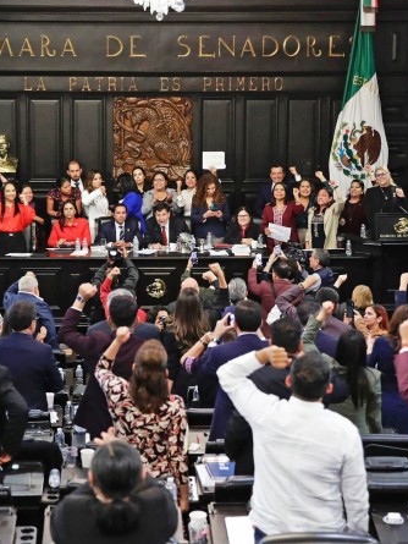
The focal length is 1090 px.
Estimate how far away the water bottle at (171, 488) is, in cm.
516.0
